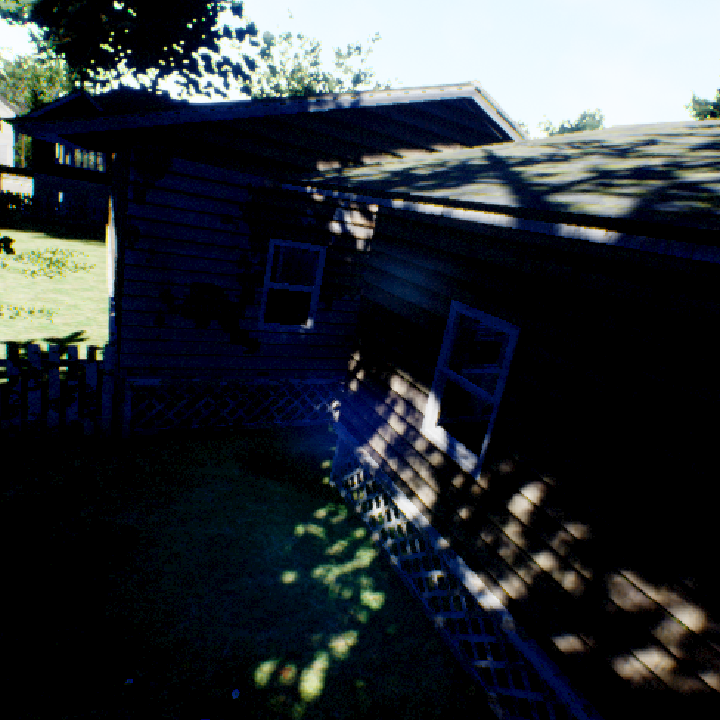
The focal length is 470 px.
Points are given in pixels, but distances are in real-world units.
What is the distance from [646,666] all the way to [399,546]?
3.27 meters

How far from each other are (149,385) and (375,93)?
5899 millimetres

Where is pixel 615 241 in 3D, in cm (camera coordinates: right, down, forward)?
(121, -56, 215)

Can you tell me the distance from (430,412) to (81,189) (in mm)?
35687

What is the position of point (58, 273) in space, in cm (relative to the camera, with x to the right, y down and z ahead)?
(-1085, -316, 1747)

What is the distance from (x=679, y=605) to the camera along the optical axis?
3.04 meters

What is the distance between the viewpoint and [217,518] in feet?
21.4

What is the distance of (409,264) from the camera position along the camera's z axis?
584cm

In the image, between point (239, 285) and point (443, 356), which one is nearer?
point (443, 356)

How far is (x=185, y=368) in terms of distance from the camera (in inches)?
316

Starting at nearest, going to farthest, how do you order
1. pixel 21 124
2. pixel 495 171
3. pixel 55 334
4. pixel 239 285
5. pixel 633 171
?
pixel 633 171 → pixel 495 171 → pixel 21 124 → pixel 239 285 → pixel 55 334

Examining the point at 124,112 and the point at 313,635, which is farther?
the point at 124,112

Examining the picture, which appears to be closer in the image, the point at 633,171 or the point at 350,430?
the point at 633,171

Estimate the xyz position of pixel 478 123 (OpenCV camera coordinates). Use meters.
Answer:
(2.28, -4.56, 8.79)

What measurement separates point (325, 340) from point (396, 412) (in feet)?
10.9

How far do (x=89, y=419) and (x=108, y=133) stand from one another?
4256mm

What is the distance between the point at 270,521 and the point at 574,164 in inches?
223

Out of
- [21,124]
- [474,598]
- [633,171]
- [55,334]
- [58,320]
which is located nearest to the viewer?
[633,171]

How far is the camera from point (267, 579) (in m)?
5.68

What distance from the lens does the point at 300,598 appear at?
18.0ft

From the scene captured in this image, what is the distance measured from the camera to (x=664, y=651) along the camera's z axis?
10.2ft

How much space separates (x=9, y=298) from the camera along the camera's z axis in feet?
45.3

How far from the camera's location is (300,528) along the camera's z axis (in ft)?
21.7
